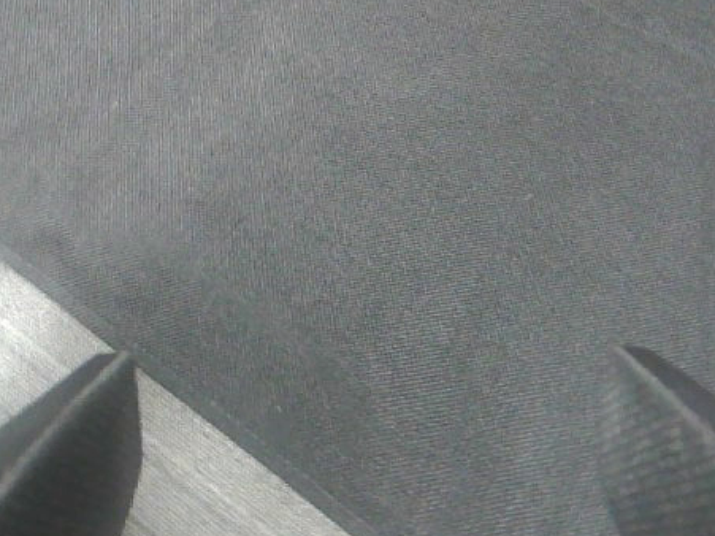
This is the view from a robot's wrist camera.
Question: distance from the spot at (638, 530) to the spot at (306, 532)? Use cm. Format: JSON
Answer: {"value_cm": 19.0}

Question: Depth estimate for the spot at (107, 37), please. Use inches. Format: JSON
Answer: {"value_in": 13.6}

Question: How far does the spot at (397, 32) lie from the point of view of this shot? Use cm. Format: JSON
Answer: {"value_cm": 34.9}

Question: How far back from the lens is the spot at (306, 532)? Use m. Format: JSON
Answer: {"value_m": 0.284}

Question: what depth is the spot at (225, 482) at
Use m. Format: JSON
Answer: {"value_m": 0.289}

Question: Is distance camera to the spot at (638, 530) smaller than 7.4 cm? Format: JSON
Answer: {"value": false}

